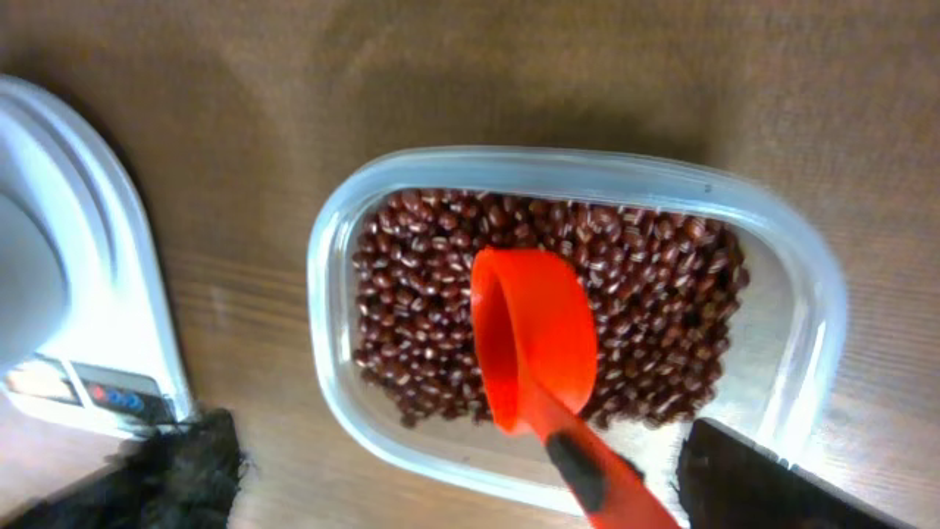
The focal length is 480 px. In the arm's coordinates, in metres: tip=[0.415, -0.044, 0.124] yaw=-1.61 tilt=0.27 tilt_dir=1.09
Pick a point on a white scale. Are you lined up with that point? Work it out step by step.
White scale: at (96, 379)
Spot straight below the gripper: (537, 254)
Error right in the image: about -0.269 m
Error up in the image: about -0.099 m
Image right, in the arm's axes = (cos(yaw), sin(yaw)) = (cos(-1.61), sin(-1.61)) = (-0.039, -0.999)
Image up, in the arm's axes = (-sin(yaw), cos(yaw)) = (0.999, -0.039)
Move = error right * image right + error up * image up = -0.269 * (-0.039, -0.999) + (-0.099) * (0.999, -0.039) = (-0.088, 0.273) m
New position = tip + move = (0.415, -0.044) + (-0.088, 0.273) = (0.327, 0.229) m
Length of the move = sqrt((-0.088)^2 + 0.273^2) = 0.287 m
Lined up (within 0.02 m)? 0.287 >= 0.02, so no
